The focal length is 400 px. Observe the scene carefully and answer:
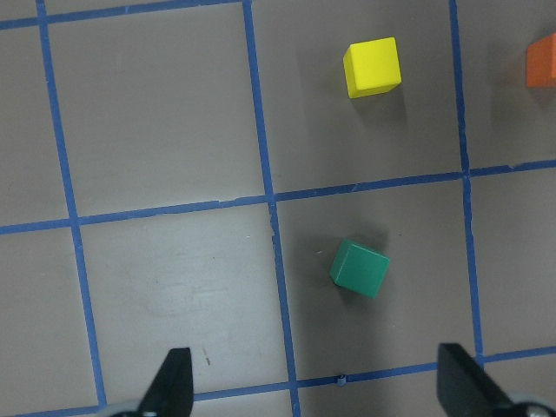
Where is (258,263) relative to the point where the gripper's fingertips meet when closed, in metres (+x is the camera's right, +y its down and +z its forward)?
(-0.039, 0.008, 0.334)

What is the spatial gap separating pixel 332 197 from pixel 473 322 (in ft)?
0.789

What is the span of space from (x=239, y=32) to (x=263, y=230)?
235mm

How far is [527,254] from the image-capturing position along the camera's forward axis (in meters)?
0.503

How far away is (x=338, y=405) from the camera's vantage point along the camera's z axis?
51.1 centimetres

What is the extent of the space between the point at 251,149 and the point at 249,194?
0.053 metres

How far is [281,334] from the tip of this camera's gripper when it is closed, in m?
0.355

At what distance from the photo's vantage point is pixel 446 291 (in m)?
0.504

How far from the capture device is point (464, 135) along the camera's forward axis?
0.489 metres

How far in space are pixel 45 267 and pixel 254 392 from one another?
299 mm

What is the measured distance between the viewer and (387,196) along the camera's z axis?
0.492 metres

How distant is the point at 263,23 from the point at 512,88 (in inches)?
12.14

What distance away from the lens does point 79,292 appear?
49.0 centimetres

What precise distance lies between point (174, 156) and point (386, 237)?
27.5 cm

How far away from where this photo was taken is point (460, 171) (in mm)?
492

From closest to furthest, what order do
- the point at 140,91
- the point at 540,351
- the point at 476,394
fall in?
1. the point at 476,394
2. the point at 140,91
3. the point at 540,351

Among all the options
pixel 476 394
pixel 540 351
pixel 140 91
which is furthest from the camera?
pixel 540 351

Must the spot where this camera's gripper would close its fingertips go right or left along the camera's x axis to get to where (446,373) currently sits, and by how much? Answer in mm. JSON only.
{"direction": "right", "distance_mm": 44}

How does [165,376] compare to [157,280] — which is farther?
[157,280]

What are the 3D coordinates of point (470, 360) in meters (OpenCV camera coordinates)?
(0.061, 0.048, 0.130)

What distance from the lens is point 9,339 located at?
0.492m

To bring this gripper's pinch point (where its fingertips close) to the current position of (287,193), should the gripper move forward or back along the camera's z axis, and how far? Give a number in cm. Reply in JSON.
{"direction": "forward", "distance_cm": 32.8}

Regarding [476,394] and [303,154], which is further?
[303,154]

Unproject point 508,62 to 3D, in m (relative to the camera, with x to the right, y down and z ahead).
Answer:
(0.275, -0.177, 0.484)

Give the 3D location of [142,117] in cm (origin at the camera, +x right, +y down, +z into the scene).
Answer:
(-16.3, -10.9, 47.6)

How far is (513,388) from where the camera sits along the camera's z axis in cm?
51.7
